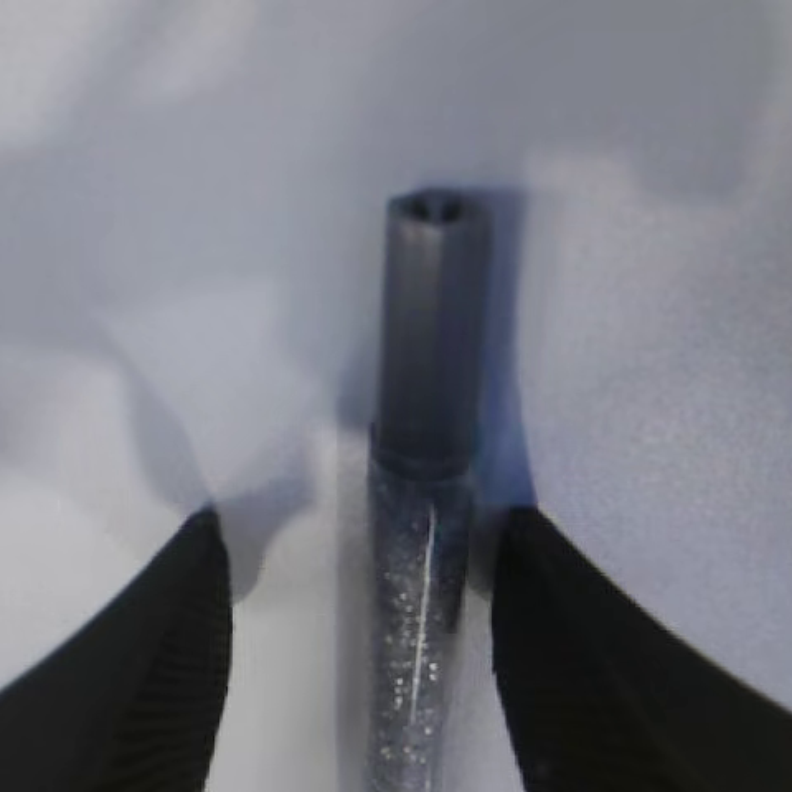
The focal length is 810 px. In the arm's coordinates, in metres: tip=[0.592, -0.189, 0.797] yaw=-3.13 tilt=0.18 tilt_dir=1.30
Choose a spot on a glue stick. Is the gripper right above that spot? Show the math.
Glue stick: pixel (421, 546)
Going straight down, the gripper lands at: (358, 534)
Offset right in the image ~ 0.009 m
Offset up in the image ~ 0.010 m
Image right, in the arm's axes = (cos(yaw), sin(yaw)) = (cos(-3.13), sin(-3.13)) = (-1.000, -0.012)
Image up, in the arm's axes = (-sin(yaw), cos(yaw)) = (0.012, -1.000)
Move = offset right * image right + offset up * image up = 0.009 * (-1.000, -0.012) + 0.010 * (0.012, -1.000) = (-0.009, -0.010) m
Target = tip + move = (0.592, -0.189) + (-0.009, -0.010) = (0.583, -0.199) m
Length of the move = sqrt((-0.009)**2 + (-0.010)**2) = 0.013 m
Lined up (within 0.02 m)? 0.013 < 0.02, so yes
